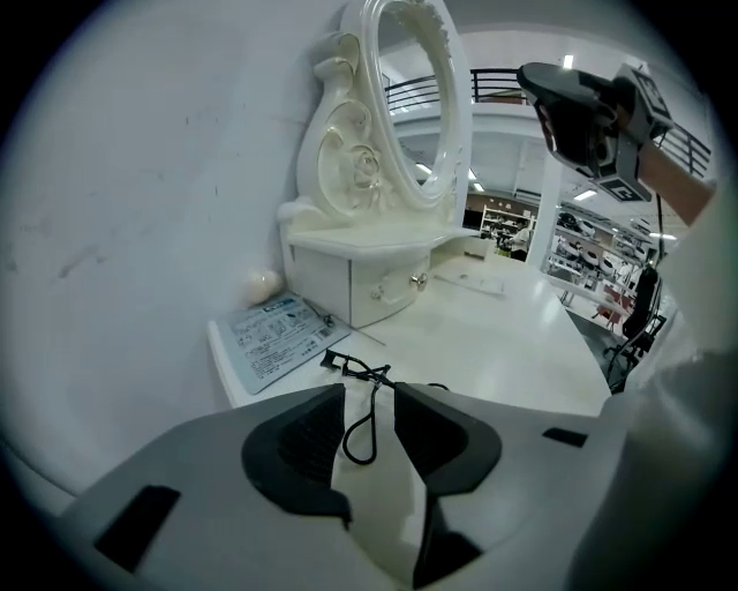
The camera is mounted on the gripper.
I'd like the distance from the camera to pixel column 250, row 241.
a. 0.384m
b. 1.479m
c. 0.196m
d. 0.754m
c
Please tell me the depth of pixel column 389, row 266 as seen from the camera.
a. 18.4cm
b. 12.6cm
a
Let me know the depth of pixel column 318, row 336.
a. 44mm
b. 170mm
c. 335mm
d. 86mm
b
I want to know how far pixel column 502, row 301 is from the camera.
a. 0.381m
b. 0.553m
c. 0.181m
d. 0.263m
d
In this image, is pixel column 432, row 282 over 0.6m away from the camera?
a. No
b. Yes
a
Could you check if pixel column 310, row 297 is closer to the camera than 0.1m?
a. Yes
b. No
b
